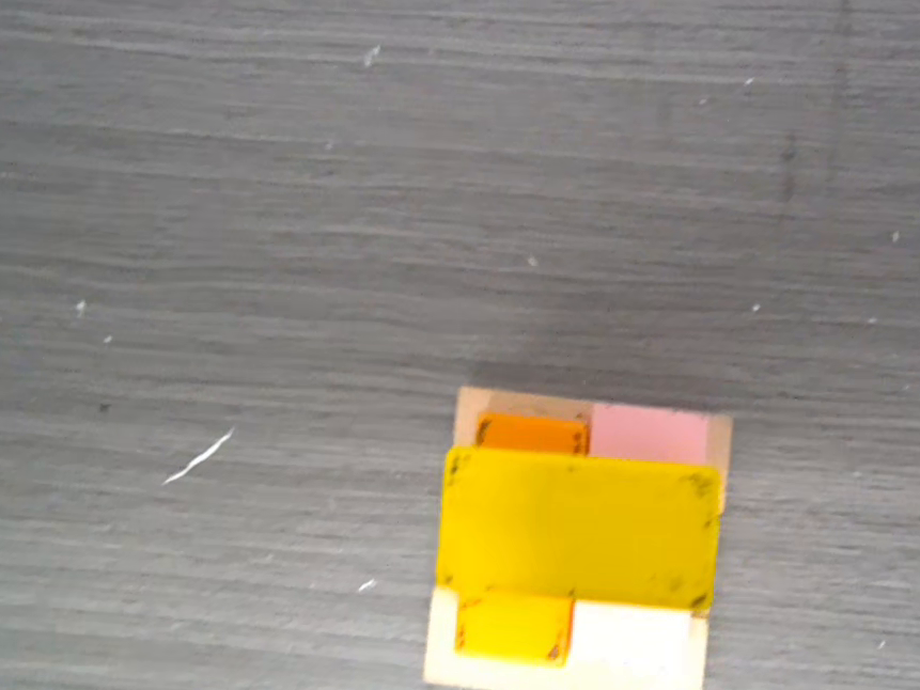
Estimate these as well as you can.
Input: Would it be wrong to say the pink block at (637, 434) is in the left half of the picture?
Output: Yes
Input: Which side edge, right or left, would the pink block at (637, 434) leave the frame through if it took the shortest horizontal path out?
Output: Right
